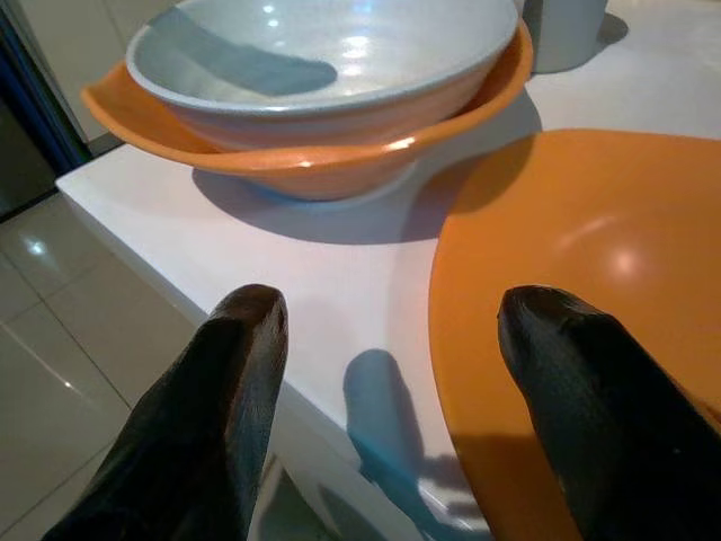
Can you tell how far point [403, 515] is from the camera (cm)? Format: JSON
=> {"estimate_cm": 15.1}
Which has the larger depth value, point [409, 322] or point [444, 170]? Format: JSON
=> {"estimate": "point [444, 170]"}
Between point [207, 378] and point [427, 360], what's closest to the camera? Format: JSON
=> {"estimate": "point [207, 378]"}
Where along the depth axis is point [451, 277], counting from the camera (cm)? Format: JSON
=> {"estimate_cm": 16.3}
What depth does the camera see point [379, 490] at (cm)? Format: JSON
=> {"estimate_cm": 15.9}
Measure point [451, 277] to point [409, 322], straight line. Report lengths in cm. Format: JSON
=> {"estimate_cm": 2.2}
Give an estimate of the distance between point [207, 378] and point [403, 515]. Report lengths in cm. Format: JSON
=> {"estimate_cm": 11.3}
